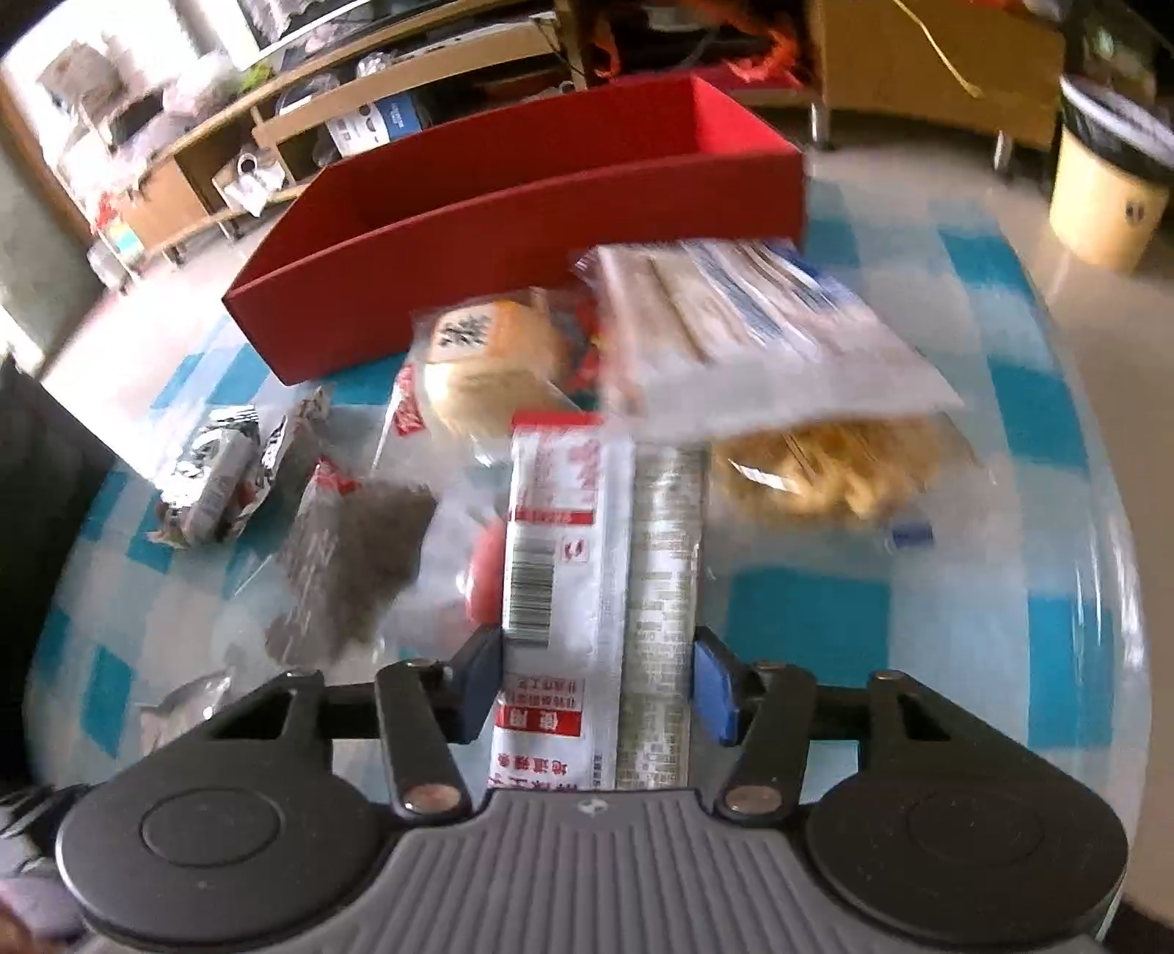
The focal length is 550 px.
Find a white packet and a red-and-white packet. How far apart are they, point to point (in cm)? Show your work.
White packet: at (731, 339), depth ≈ 13.7 cm
Red-and-white packet: at (556, 717), depth ≈ 12.0 cm
Difference across the image ≈ 10.3 cm
Depth difference = 13.7 − 12.0 = 1.7 cm
Total distance = √(difference across the image² + depth difference²) = √(10.3² + 1.7²) = 10.4 cm
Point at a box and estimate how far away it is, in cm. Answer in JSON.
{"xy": [486, 203], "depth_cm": 20.4}
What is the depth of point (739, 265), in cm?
18.5
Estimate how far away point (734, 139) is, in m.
0.26
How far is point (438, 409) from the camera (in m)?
0.19
